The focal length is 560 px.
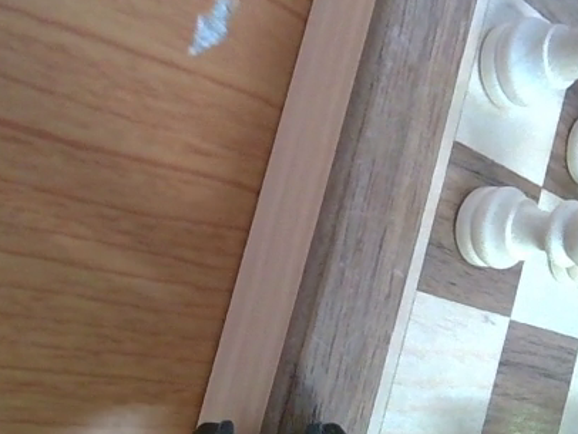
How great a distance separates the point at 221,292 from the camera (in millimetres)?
111

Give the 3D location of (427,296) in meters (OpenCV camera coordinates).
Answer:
(0.028, 0.016, 0.114)

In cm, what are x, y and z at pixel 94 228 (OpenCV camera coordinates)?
(-3.4, 0.2, 9.7)

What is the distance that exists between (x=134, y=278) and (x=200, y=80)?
3.9 cm

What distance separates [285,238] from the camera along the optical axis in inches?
4.05

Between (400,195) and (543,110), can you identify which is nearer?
(400,195)

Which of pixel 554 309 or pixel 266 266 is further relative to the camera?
pixel 554 309

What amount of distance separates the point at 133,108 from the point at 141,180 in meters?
0.013

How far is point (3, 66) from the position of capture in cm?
8.7

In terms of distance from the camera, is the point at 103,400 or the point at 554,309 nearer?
the point at 103,400

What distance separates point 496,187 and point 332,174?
0.043 meters

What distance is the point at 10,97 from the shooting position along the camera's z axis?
88 millimetres

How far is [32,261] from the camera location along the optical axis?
9.1 centimetres

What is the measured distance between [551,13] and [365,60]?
0.057 meters

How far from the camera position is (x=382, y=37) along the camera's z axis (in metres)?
0.102

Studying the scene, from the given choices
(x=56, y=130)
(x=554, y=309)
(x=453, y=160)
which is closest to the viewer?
(x=56, y=130)

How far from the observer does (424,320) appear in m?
0.115

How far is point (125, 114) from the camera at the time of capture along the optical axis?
0.099 m

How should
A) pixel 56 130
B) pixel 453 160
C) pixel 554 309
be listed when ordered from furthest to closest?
pixel 554 309 > pixel 453 160 > pixel 56 130

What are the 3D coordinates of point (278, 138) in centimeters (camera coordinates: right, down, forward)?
(-0.2, -1.6, 11.4)

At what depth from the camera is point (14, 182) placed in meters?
0.089

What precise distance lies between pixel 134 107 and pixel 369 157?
1.69 inches

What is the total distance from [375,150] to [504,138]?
0.131ft
